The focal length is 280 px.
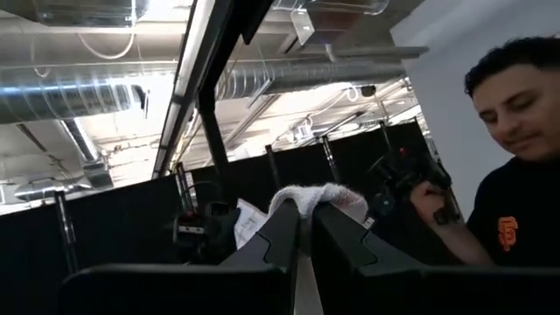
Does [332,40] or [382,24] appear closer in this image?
[332,40]

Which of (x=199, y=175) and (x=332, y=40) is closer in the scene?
(x=199, y=175)

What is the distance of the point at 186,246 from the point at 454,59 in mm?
3488

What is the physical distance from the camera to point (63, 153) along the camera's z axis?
3.572m

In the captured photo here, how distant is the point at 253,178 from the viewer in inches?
68.46

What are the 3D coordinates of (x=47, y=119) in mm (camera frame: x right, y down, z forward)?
(-1907, -334, 2278)

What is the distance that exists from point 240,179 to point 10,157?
325.4cm

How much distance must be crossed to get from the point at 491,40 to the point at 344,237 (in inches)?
140.56

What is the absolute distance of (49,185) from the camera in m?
3.825

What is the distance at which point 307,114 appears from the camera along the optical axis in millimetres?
4335

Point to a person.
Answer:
(516, 174)

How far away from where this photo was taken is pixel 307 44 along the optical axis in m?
2.500

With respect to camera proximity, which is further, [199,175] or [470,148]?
[470,148]

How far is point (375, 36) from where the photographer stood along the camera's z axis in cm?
339.9

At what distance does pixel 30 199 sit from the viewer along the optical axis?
3.693m

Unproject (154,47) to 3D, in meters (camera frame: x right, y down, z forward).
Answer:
(-1.083, -0.956, 2.385)

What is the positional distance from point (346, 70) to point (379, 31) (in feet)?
2.008

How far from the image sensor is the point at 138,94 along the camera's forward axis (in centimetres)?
251.7
